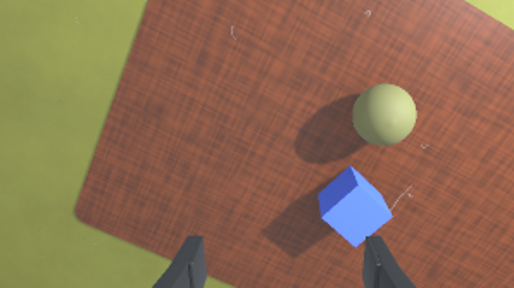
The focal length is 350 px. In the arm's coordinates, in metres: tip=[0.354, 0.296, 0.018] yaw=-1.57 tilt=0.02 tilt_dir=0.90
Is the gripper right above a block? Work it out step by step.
Block: at (352, 206)
Spot straight below the gripper: (287, 161)
Gap right in the picture ≈ 0.044 m
Gap up in the picture ≈ -0.018 m
Picture right, in the arm's axes = (cos(yaw), sin(yaw)) = (cos(-1.57), sin(-1.57)) = (0.001, -1.000)
Picture up, in the arm's axes = (-sin(yaw), cos(yaw)) = (1.000, 0.001)
Move = gap right × picture right + gap up × picture up = 0.044 × (0.001, -1.000) + (-0.018) × (1.000, 0.001) = (-0.018, -0.044) m
New position = tip + move = (0.354, 0.296) + (-0.018, -0.044) = (0.336, 0.252) m
Length of the move = √((-0.018)² + (-0.044)²) = 0.048 m
Lined up (within 0.02 m)? 0.048 ≥ 0.02, so no
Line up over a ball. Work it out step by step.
Ball: at (383, 114)
Spot straight below the gripper: (287, 161)
Gap right in the picture ≈ 0.057 m
Gap up in the picture ≈ 0.045 m
Picture right, in the arm's axes = (cos(yaw), sin(yaw)) = (cos(-1.57), sin(-1.57)) = (0.001, -1.000)
Picture up, in the arm's axes = (-sin(yaw), cos(yaw)) = (1.000, 0.001)
Move = gap right × picture right + gap up × picture up = 0.057 × (0.001, -1.000) + 0.045 × (1.000, 0.001) = (0.045, -0.057) m
New position = tip + move = (0.354, 0.296) + (0.045, -0.057) = (0.399, 0.239) m
Length of the move = √(0.045² + (-0.057)²) = 0.073 m
Lined up before the move (within 0.02 m)? 0.073 ≥ 0.02, so no
